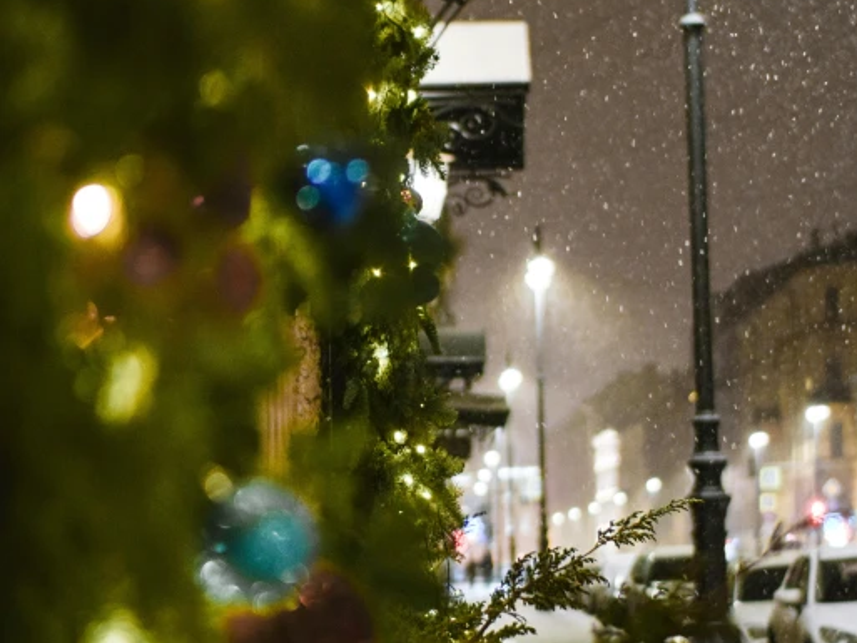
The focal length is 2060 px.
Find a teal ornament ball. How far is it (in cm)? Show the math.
Location: (258, 545)
Opposite edges: (219, 600), (291, 493)
Size in the image = √((291 - 219)² + (600 - 493)²) = 129 px
Actual size ≈ 7.5 cm
Depth = focal length × actual size / size in the image = 2060 × 7.5 / 129 = 119.8 cm
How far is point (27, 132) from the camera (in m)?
1.12
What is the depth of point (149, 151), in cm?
115.7
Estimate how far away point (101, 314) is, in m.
1.15
